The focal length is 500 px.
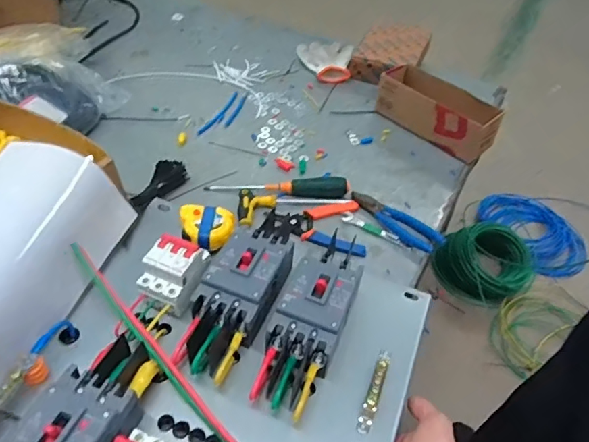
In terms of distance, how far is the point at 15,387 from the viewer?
0.539 metres

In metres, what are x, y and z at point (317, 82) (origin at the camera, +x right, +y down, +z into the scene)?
(0.049, -0.298, 1.064)

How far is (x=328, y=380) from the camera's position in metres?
0.573

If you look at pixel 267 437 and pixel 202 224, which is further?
pixel 202 224

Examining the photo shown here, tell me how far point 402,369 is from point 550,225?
3.417 feet

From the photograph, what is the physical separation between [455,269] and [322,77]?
573 mm

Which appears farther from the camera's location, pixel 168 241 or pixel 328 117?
pixel 328 117

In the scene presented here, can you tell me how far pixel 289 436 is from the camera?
527 millimetres

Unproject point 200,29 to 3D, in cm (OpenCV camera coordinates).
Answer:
(-22.6, -46.6, 121.0)

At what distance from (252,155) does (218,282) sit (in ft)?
1.178

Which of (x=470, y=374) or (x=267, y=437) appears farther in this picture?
(x=470, y=374)

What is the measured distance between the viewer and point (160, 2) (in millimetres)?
1316

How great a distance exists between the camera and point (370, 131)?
94.8 centimetres

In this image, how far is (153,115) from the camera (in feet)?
3.199

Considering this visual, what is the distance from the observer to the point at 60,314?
0.596 m

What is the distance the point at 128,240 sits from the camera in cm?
69.9

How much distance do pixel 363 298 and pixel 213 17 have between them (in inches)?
36.37

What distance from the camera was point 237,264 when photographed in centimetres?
59.2

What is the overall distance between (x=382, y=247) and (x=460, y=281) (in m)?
0.577

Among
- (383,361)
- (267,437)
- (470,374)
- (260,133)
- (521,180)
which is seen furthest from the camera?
(521,180)

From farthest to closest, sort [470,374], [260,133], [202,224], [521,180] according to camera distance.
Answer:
[521,180] > [470,374] > [260,133] > [202,224]

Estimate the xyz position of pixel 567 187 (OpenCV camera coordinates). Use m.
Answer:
(0.954, -0.115, 1.699)

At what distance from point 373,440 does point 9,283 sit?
16.69 inches
